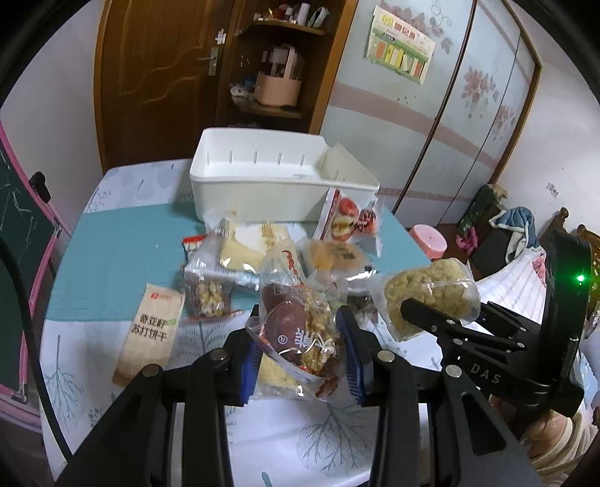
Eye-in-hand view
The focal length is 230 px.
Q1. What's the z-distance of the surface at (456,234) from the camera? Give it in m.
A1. It's roughly 2.003 m from the lens.

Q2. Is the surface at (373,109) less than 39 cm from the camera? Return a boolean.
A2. false

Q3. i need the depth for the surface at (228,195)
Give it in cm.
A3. 31.2 cm.

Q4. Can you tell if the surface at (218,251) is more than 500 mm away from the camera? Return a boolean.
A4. false

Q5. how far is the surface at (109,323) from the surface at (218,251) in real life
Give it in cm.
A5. roughly 16.8 cm

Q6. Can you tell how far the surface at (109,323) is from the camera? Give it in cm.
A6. I'd say 19.6 cm.

